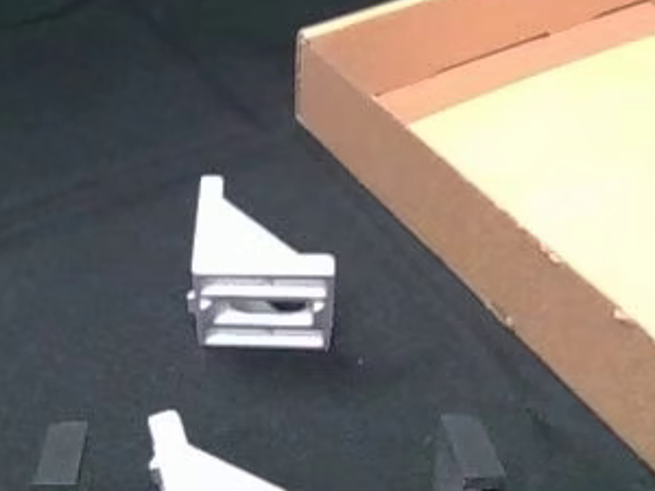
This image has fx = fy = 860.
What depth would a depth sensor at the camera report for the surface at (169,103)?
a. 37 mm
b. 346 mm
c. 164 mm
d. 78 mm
b
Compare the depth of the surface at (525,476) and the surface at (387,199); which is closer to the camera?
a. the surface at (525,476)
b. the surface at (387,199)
a
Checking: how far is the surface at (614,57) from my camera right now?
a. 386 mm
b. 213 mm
a
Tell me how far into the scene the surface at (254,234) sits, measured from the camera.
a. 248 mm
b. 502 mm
a
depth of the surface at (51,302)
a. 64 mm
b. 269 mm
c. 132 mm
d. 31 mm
b
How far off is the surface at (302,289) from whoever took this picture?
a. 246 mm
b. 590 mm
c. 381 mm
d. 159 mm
a
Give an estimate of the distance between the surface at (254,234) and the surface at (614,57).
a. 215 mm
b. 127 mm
a
